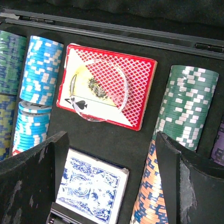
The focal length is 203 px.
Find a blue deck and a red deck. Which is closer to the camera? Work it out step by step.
Blue deck: pixel (91, 187), depth ~ 20.7 cm
Red deck: pixel (140, 89), depth ~ 18.1 cm
Compare the depths: 18.1 < 20.7
Closer: red deck
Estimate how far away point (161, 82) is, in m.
0.18
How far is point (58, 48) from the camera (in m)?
0.21
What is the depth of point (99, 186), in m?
0.20
